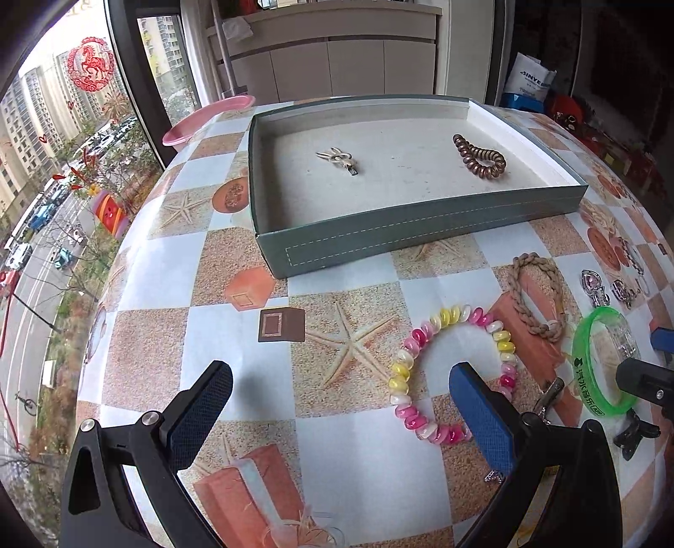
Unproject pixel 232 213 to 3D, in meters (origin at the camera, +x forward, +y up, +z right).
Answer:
(0.184, 0.058, -0.083)

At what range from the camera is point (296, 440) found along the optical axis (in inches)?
3.95

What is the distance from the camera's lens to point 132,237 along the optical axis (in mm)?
178

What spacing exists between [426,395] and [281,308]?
8.6 centimetres

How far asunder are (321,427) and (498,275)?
13.4cm

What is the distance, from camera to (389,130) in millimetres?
248

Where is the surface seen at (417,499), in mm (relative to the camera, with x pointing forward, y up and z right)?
(81, -92, 34)

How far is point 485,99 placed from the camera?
1011 millimetres

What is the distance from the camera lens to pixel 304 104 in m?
0.24

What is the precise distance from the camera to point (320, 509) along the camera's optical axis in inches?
3.21

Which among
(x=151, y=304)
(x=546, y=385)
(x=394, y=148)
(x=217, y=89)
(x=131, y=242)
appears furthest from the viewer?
(x=217, y=89)

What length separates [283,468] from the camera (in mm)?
93

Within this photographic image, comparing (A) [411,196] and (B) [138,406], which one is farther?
(A) [411,196]

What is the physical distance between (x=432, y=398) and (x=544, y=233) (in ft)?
0.54

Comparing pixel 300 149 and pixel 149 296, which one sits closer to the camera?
pixel 149 296

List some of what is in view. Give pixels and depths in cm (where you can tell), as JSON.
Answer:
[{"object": "pink-yellow coil bracelet", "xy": [447, 371]}, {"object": "braided tan band", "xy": [535, 299]}, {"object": "green bangle", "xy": [603, 363]}, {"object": "grey-green shallow box", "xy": [421, 227], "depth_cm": 14.2}, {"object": "brown coil hair tie", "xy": [480, 156]}, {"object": "pink plate", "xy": [193, 125], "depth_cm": 83.2}]

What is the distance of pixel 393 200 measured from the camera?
177 mm

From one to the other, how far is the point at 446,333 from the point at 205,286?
0.14 meters
